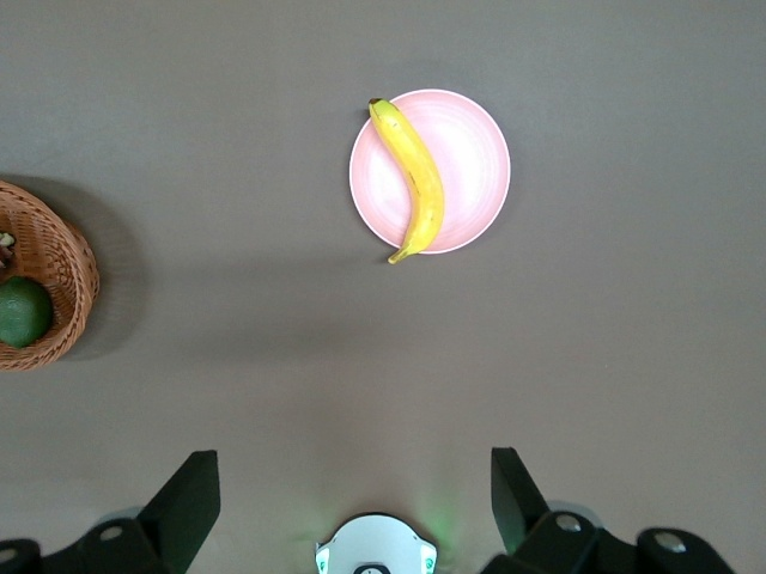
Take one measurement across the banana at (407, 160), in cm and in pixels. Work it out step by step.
True size ~ 16.3 cm
Endpoints: (401, 112), (419, 251)
Apparent size = sqrt((419 - 401)**2 + (251 - 112)**2) = 140 px
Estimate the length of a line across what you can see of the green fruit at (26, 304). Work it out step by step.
True size ~ 8.6 cm
Endpoints: (26, 279), (26, 346)
Apparent size = 346 - 279 = 67 px
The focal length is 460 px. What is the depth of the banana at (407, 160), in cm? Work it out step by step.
Depth = focal length * true size / apparent size = 460 * 16.3 / 140 = 53.6 cm
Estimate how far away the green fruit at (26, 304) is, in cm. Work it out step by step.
Depth = focal length * true size / apparent size = 460 * 8.6 / 67 = 59.0 cm
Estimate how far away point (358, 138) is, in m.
0.563
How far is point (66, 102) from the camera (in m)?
0.574
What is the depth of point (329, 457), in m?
0.693
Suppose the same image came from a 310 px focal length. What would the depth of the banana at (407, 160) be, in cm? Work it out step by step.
Depth = focal length * true size / apparent size = 310 * 16.3 / 140 = 36.1 cm
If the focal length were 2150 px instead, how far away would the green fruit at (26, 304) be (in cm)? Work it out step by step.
Depth = focal length * true size / apparent size = 2150 * 8.6 / 67 = 276.0 cm
